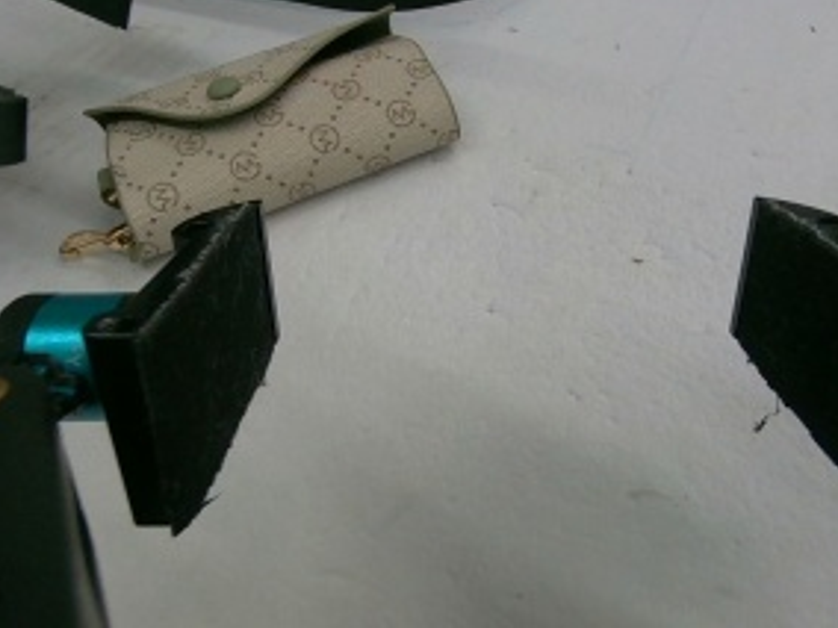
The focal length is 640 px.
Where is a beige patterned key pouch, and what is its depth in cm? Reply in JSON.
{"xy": [287, 122], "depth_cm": 18.8}
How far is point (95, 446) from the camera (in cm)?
14.9
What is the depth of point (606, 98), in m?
0.21
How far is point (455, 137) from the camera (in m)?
0.20
